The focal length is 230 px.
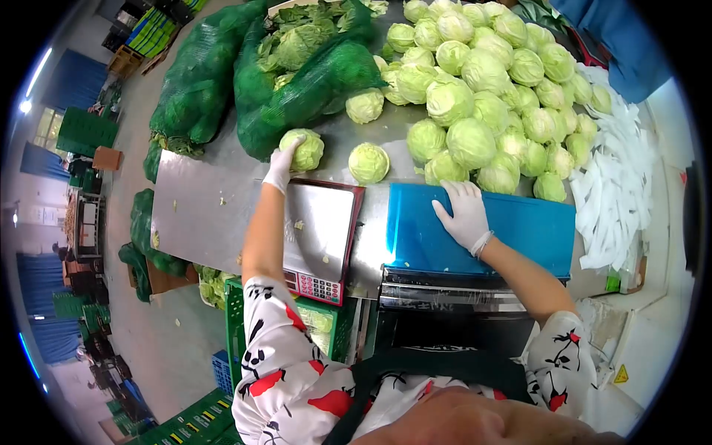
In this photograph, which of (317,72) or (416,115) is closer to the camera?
(317,72)

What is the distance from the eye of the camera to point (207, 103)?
25.76 inches

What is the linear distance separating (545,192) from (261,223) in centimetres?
69.2

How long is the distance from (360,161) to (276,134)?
0.231 meters

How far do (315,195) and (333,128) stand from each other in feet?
0.852

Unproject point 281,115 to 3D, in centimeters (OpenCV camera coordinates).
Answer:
(-17.4, -26.1, 50.6)

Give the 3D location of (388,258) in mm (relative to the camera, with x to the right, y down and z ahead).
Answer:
(103, 105, 626)

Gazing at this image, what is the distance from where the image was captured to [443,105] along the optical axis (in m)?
0.394

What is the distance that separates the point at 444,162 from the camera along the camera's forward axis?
46.6 cm

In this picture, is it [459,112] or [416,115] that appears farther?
[416,115]

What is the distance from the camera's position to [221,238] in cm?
75.1

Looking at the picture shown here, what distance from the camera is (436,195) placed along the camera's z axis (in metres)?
0.441

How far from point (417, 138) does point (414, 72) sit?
0.544 ft

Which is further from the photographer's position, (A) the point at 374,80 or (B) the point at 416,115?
(B) the point at 416,115

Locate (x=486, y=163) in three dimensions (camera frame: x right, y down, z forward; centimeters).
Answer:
(26.8, -11.5, 38.9)

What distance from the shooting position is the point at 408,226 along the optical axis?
45.5 centimetres

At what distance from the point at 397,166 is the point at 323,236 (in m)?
0.289

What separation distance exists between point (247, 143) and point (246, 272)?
384mm

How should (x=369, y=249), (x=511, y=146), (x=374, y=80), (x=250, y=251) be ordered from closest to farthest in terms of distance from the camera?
(x=250, y=251)
(x=511, y=146)
(x=374, y=80)
(x=369, y=249)

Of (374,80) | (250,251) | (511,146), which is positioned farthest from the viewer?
(374,80)

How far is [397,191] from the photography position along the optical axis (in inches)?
18.09

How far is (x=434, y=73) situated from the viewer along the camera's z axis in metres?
0.436

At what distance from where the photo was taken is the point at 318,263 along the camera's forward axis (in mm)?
544
